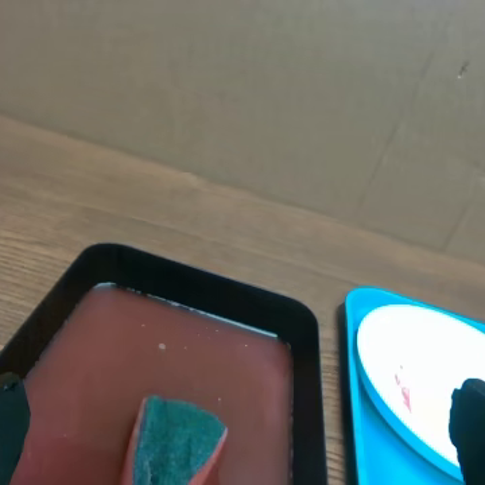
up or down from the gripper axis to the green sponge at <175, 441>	down
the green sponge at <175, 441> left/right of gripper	left
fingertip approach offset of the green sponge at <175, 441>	3.6 in
